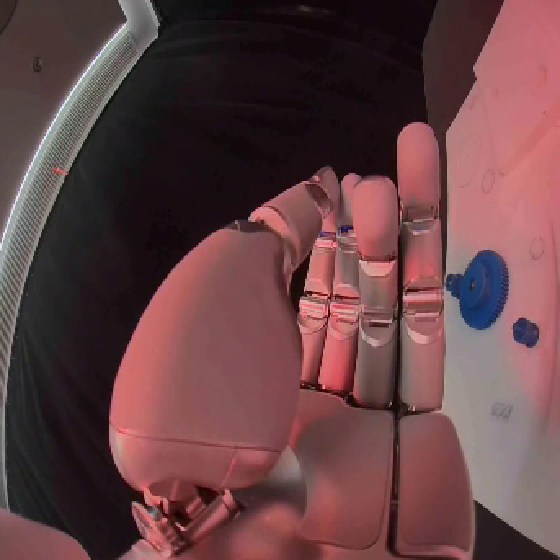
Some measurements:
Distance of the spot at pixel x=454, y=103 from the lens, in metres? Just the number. 0.245
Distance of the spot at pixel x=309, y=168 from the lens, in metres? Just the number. 0.636
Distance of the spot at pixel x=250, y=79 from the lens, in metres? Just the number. 0.746
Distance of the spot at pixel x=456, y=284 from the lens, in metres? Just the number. 0.194
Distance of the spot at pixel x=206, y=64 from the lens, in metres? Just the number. 0.817
